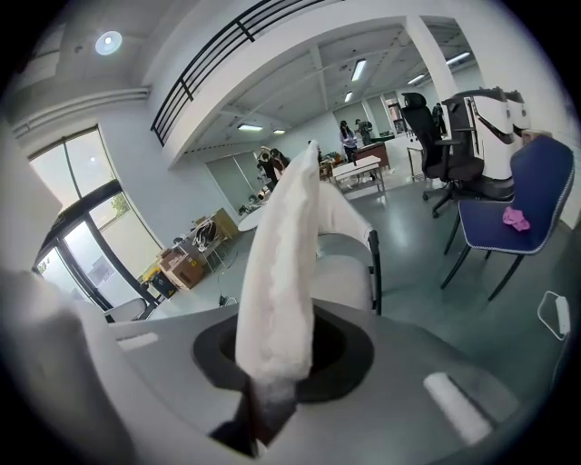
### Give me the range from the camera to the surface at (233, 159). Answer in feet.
16.0

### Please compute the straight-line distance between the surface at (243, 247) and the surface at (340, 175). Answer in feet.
6.7

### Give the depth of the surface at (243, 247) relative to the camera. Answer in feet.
8.2

